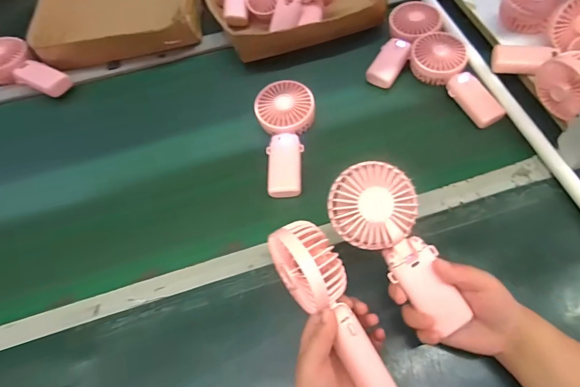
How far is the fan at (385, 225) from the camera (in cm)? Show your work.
Edges: (335, 179), (473, 316)
Actual span ≈ 19.5 cm
Apparent span = sqrt((473 - 335)^2 + (316 - 179)^2) = 194 px
Focal length ≈ 370 px
Distance = focal length * actual span / apparent span = 370 * 19.5 / 194 = 37.2 cm
